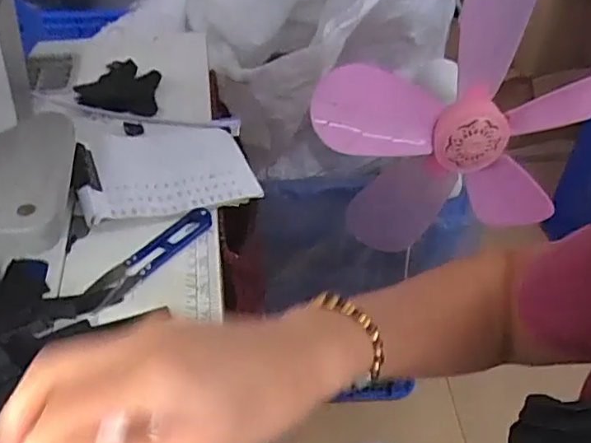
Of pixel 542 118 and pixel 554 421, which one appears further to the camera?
pixel 542 118

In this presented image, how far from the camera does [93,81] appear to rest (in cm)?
61.7

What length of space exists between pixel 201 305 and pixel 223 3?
1.944ft

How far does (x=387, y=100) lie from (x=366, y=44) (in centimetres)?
16.5

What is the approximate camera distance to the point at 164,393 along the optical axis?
22.6 cm

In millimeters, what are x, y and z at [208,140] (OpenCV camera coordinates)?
(-81, -75, 544)

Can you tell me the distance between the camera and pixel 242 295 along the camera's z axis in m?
0.530

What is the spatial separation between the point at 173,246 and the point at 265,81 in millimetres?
239

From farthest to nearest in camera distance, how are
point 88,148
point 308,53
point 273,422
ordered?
point 308,53, point 88,148, point 273,422

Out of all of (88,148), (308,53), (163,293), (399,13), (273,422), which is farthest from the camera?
(399,13)

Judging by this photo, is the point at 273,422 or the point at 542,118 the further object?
the point at 542,118

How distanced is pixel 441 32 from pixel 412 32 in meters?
0.066

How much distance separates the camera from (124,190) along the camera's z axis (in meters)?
0.476

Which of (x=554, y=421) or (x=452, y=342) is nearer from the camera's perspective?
(x=554, y=421)

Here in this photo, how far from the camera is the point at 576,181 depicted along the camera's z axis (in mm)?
1285

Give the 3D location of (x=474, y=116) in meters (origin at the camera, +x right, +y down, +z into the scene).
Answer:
(0.157, -0.092, 0.516)

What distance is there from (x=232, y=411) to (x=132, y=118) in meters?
0.401

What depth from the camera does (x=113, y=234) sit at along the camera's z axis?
1.500ft

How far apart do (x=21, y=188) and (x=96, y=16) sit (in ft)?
3.890

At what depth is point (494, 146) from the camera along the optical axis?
53.6 centimetres

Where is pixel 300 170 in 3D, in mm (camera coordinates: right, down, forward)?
(7, -75, 864)

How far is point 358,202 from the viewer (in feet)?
1.948

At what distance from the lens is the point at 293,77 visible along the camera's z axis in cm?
58.0
